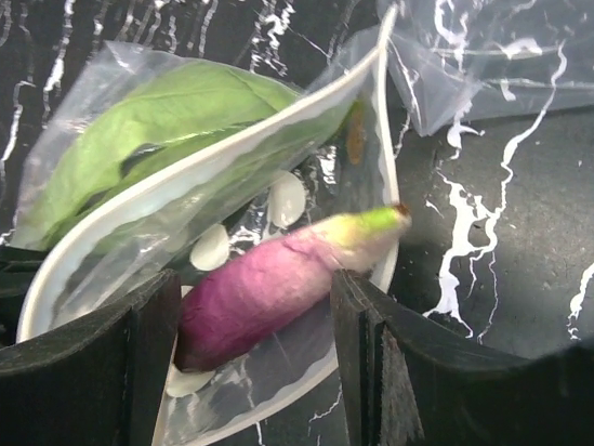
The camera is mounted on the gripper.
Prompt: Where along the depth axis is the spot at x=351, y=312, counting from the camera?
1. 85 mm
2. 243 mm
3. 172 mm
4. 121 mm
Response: 4

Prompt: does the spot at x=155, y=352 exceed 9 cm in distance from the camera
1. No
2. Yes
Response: 2

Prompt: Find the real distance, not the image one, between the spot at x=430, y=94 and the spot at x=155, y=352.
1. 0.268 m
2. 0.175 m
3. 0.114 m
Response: 2

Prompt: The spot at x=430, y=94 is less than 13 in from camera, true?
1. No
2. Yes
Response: 2

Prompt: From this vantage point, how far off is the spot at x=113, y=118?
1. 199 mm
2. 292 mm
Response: 1

